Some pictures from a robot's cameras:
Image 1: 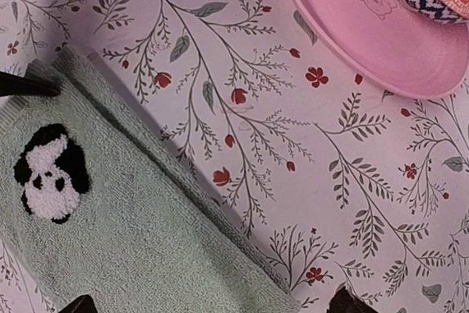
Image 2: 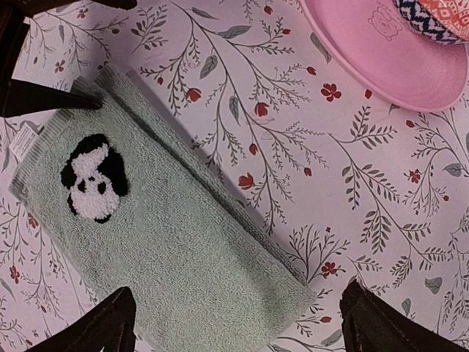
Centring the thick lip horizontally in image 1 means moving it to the left.
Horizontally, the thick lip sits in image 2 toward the right.
